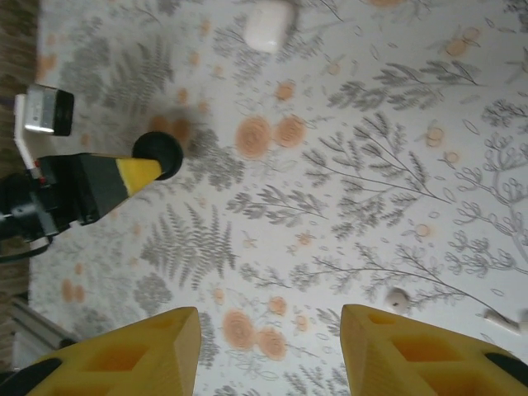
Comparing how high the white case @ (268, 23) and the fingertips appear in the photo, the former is higher.
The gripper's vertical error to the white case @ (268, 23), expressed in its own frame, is 9.2cm up.
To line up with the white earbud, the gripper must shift right.
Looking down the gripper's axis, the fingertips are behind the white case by 25.1cm.
